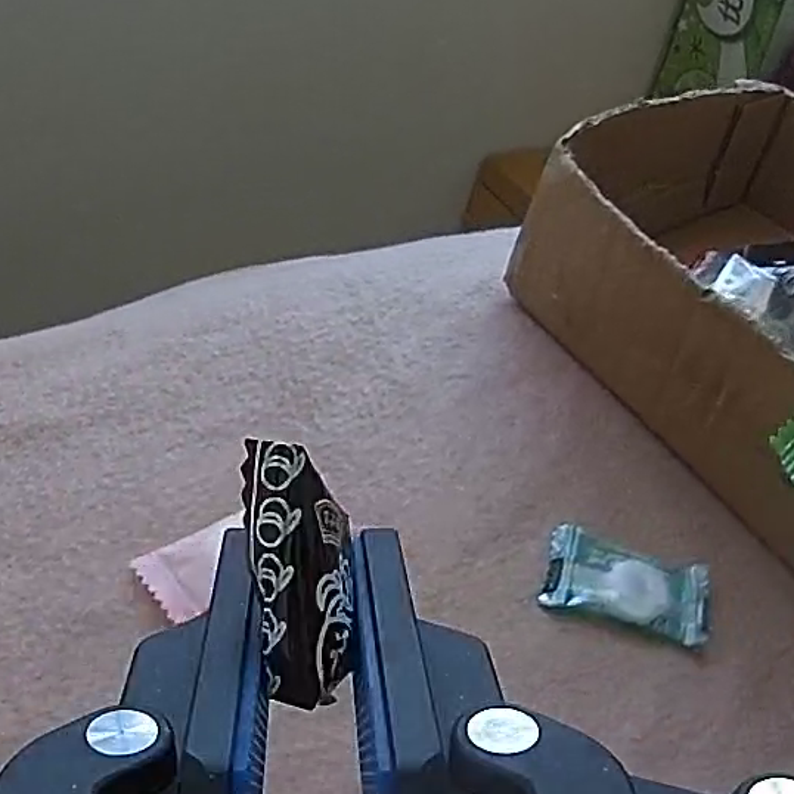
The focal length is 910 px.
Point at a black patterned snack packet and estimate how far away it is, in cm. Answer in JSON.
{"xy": [298, 530], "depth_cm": 10.3}
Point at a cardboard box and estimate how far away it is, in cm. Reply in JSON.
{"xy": [660, 185], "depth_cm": 33.7}
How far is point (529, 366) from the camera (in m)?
0.29
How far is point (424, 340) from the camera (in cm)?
28.9
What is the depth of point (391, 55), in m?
0.74
